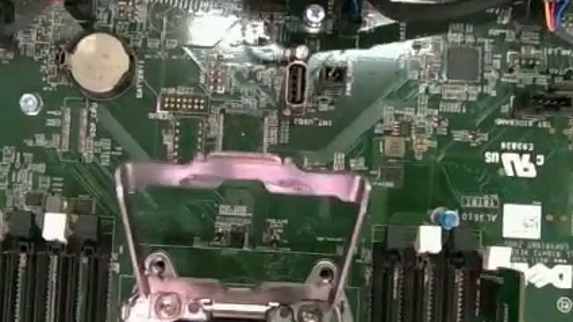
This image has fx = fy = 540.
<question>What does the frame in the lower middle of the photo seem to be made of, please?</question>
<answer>Shiny metal</answer>
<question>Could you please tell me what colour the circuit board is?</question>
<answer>The circuit board is green.</answer>
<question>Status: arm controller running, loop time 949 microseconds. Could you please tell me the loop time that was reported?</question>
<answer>949 microseconds</answer>
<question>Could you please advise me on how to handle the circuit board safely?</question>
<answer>Please hold it by its edges and ground yourself first to avoid static damage.</answer>
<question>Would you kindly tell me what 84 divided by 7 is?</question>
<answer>84 divided by 7 is 12.</answer>
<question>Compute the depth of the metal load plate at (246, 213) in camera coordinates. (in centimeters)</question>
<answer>18.1 centimetres</answer>
